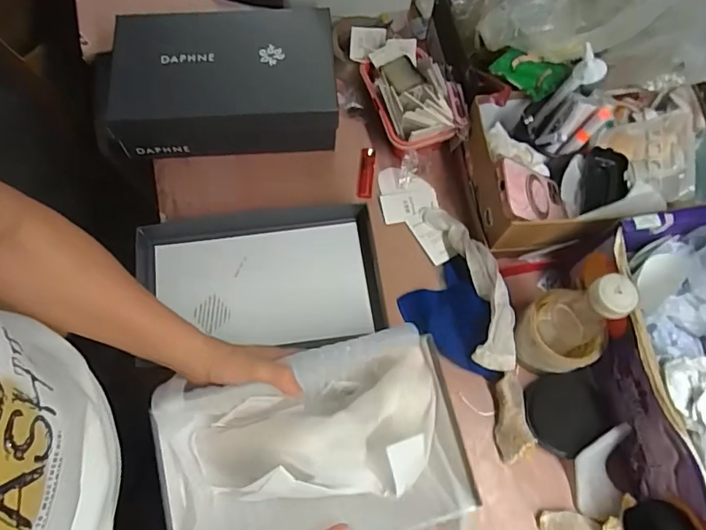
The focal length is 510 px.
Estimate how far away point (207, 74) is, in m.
0.665
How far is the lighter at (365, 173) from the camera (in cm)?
72.4
